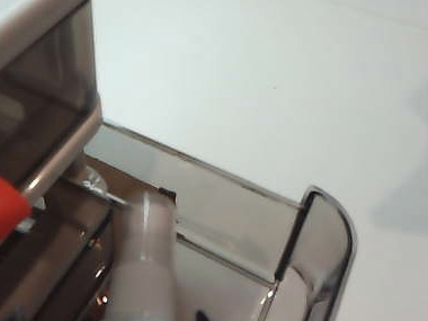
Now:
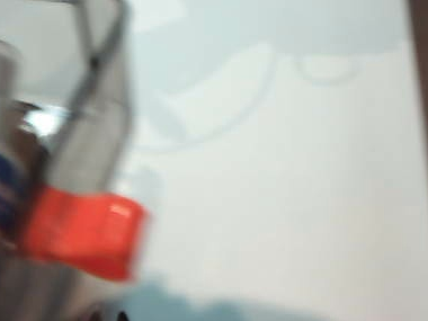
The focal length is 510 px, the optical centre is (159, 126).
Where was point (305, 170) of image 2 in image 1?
[421, 287]
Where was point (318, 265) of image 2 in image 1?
out of view
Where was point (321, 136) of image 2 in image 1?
out of view
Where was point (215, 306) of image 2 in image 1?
out of view
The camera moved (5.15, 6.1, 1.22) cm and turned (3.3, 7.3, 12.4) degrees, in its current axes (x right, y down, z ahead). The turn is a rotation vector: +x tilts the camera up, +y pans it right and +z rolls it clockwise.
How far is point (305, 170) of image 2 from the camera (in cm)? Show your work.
In image 1: (421, 287)
Lens distortion: small
With the camera's turn undone = (421, 287) rotated by (-3.3, -7.3, -12.4) degrees = (377, 258)
Parallax in y = 258 − 170 = 88 px
Pixels from centre = 258 − 126 = 132 px
Depth = (focal length × move down − pixels from centre × move ahead) ÷ parallax = (510 × 6.1 − 132 × 1.22) ÷ 88 = (3111 − 161.04) ÷ 88 = 2949.96 ÷ 88 = 33.5 cm
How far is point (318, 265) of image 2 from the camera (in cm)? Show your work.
In image 1: out of view, so can't triangulate
Estimated depth ≈ 28.8 cm
